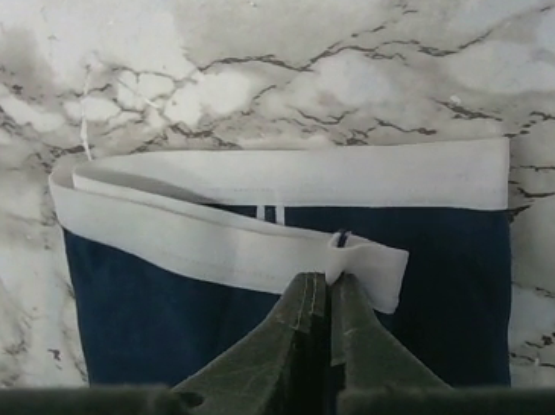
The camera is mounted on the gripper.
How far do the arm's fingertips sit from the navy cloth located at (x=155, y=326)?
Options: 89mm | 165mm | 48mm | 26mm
89mm
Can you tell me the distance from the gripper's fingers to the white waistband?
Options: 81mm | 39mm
81mm
